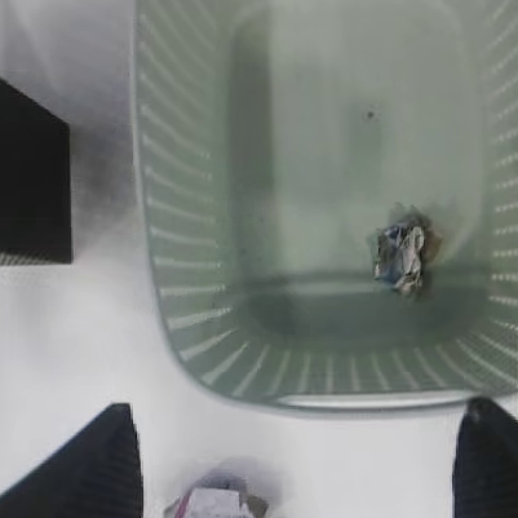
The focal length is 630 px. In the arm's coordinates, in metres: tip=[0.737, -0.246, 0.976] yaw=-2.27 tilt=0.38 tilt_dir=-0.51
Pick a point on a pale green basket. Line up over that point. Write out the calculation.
Pale green basket: at (293, 116)
Going straight down, the gripper lands at: (315, 317)
Error right in the image ≈ -0.011 m
Error up in the image ≈ 0.097 m
Image right, in the arm's axes = (cos(yaw), sin(yaw)) = (cos(-2.27), sin(-2.27)) = (-0.644, -0.765)
Image up, in the arm's axes = (-sin(yaw), cos(yaw)) = (0.765, -0.644)
Move = error right * image right + error up * image up = -0.011 * (-0.644, -0.765) + 0.097 * (0.765, -0.644) = (0.081, -0.054) m
New position = tip + move = (0.737, -0.246) + (0.081, -0.054) = (0.818, -0.300) m
Distance to move = sqrt(0.081^2 + (-0.054)^2) = 0.097 m
Lined up before the move (within 0.02 m)? 0.097 >= 0.02, so no
